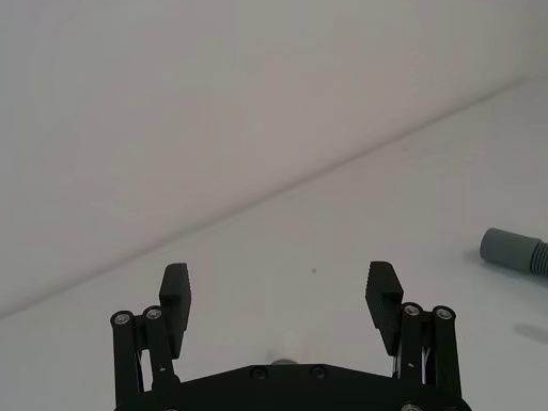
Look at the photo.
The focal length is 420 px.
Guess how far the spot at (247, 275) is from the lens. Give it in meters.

0.437 meters.

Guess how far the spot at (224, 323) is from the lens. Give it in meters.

0.378 meters.

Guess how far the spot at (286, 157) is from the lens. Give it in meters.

0.572 meters.

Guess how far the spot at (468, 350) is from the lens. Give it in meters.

0.302 meters.

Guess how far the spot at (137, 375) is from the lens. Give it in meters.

0.127 meters.

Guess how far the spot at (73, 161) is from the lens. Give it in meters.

0.419 meters.

